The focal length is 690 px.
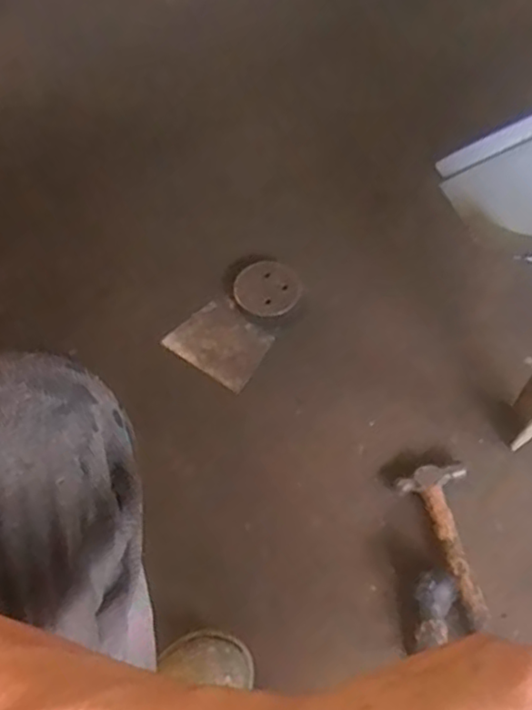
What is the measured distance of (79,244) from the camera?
36.73 inches

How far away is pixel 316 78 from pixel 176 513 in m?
0.717

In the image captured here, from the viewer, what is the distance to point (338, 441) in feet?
2.521

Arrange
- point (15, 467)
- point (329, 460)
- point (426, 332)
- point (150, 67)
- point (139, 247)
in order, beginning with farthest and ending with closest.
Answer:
point (150, 67), point (139, 247), point (426, 332), point (329, 460), point (15, 467)

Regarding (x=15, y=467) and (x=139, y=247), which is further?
(x=139, y=247)

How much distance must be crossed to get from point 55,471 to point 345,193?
2.422 ft

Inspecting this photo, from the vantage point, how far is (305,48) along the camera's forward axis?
1.114m

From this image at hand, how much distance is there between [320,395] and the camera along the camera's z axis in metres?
0.800

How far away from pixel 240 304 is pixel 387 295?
0.186m

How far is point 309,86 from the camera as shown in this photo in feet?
3.512

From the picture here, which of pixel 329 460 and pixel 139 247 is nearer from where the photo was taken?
pixel 329 460

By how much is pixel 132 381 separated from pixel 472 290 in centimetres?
43.7

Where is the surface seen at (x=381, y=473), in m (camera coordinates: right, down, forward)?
(0.125, 0.128, 0.743)

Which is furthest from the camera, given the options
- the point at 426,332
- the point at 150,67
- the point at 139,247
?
the point at 150,67

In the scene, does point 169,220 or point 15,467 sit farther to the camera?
point 169,220

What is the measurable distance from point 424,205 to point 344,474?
1.342 feet

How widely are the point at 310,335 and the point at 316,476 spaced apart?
7.19 inches

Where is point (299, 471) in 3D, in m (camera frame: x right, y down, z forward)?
(0.037, 0.127, 0.752)

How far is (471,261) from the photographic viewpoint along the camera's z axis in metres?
0.894

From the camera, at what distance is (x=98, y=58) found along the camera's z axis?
1147mm

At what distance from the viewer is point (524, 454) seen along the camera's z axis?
74.9cm

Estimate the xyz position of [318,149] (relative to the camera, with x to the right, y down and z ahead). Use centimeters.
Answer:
(7.7, -29.8, 100.8)

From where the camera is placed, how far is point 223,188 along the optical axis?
980mm
